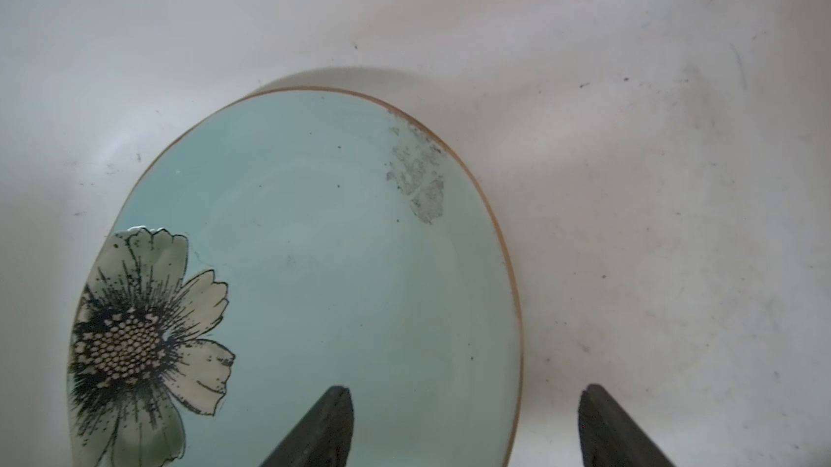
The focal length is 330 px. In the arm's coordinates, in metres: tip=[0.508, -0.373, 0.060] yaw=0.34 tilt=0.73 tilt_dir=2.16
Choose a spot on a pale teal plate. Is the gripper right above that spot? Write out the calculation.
Pale teal plate: at (312, 265)
Going straight down, the gripper lands at: (482, 379)
Gap right in the picture ≈ -0.078 m
Gap up in the picture ≈ 0.044 m
Picture right, in the arm's axes = (cos(yaw), sin(yaw)) = (cos(0.34), sin(0.34)) = (0.943, 0.333)
Picture up, in the arm's axes = (-sin(yaw), cos(yaw)) = (-0.333, 0.943)
Move = gap right * picture right + gap up * picture up = -0.078 * (0.943, 0.333) + 0.044 * (-0.333, 0.943) = (-0.088, 0.016) m
New position = tip + move = (0.508, -0.373) + (-0.088, 0.016) = (0.420, -0.357) m
Length of the move = sqrt((-0.088)^2 + 0.016^2) = 0.089 m
Lined up (within 0.02 m)? 0.089 >= 0.02, so no
